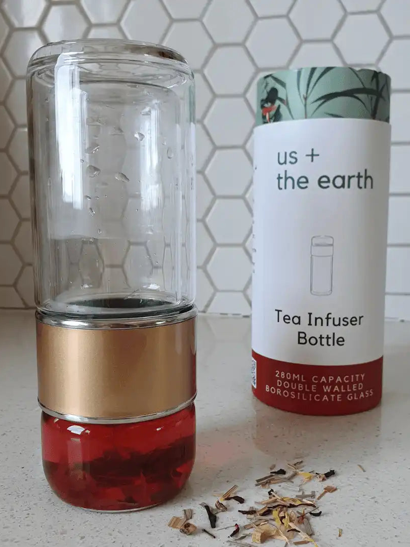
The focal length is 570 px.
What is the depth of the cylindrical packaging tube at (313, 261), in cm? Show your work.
Endpoints: (323, 66), (317, 414)
Actual size ≈ 29.2 cm
Apparent size = √((323 - 317)² + (414 - 66)²) = 348 px
Depth = focal length × actual size / apparent size = 570 × 29.2 / 348 = 47.8 cm
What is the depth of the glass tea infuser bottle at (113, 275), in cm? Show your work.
Endpoints: (110, 38), (119, 512)
Actual size ≈ 29.6 cm
Apparent size = √((119 - 110)² + (512 - 38)²) = 474 px
Depth = focal length × actual size / apparent size = 570 × 29.6 / 474 = 35.6 cm
